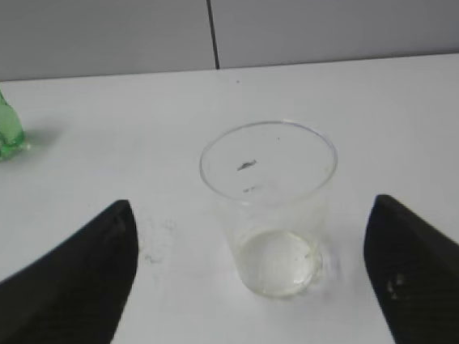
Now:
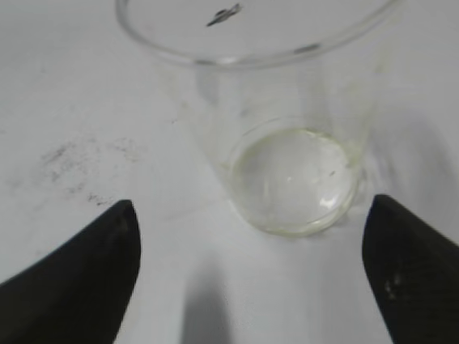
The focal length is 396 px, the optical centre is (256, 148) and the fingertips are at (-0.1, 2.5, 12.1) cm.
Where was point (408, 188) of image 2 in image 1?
[347, 279]
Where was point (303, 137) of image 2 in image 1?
[286, 235]
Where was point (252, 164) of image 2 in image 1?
[253, 249]
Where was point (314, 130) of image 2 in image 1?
[293, 232]
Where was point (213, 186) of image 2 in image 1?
[226, 259]
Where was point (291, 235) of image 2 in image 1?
[272, 296]
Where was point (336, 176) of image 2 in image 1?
[303, 263]
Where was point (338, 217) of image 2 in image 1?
[301, 289]
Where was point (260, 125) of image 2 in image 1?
[261, 226]
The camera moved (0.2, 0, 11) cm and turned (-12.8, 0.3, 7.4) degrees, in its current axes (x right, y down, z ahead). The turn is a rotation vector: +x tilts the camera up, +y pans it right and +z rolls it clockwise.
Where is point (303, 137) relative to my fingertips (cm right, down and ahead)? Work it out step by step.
Match in image 1: (286, 235)
Lens distortion: small, but there's too little parallax to triangulate reliably
Estimated depth ~ 18.3 cm
Right of the camera = (x - centre x) * depth / focal length = (303 - 256) * 18.3 / 396 = 2.2 cm
Down from the camera = (y - centre y) * depth / focal length = (137 - 148) * 18.3 / 396 = -0.5 cm
Offset = (right, down, depth) - fingertips = (2.2, -0.5, 18.3) - (-0.1, 2.5, 12.1) = (2.3, -3.0, 6.2) cm
Between the fingers? no
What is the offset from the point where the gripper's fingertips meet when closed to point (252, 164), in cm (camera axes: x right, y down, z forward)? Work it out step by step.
Match in image 1: (253, 249)
Lens distortion: small
Without the rotation = (253, 249) rotated by (12.8, -0.3, -7.4) degrees = (258, 158)
Disparity in x = 258 - 252 = 6 px, too small to triangulate
Estimated depth ~ 17.8 cm
Right of the camera = (x - centre x) * depth / focal length = (252 - 256) * 17.8 / 396 = -0.2 cm
Down from the camera = (y - centre y) * depth / focal length = (164 - 148) * 17.8 / 396 = 0.7 cm
Offset = (right, down, depth) - fingertips = (-0.2, 0.7, 17.8) - (-0.1, 2.5, 12.1) = (-0.1, -1.8, 5.7) cm
Between the fingers? no
